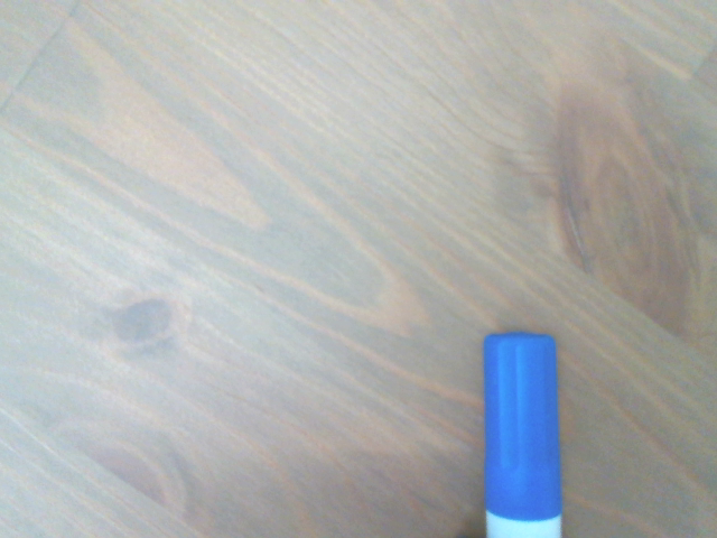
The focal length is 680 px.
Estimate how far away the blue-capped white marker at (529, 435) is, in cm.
13.2
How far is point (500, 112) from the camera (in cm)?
14.7
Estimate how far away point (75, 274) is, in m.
0.143
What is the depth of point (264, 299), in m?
0.145
